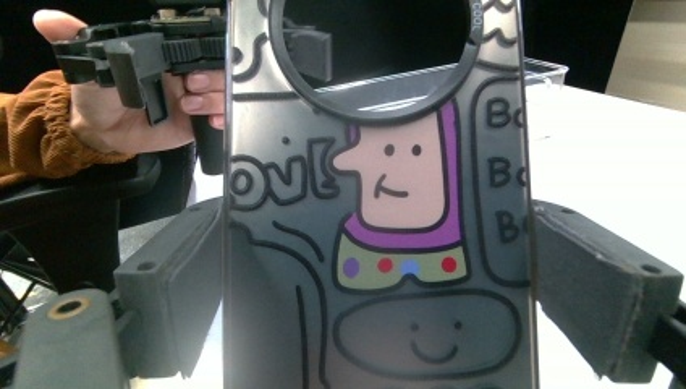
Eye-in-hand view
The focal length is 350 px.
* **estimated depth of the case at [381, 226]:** 7.6 cm
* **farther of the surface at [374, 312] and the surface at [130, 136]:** the surface at [130, 136]
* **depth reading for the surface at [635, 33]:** 130.0 cm
